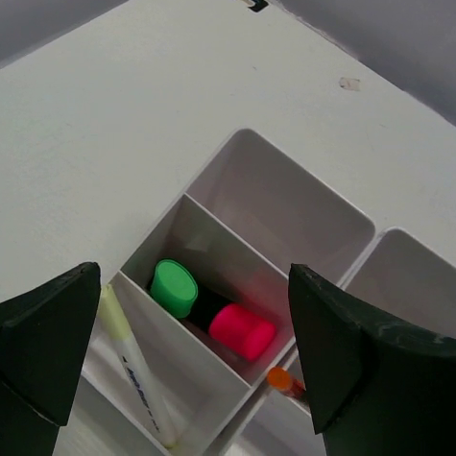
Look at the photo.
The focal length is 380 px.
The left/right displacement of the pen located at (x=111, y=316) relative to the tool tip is 0.044 m left.
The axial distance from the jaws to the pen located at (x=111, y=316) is 0.007 m.
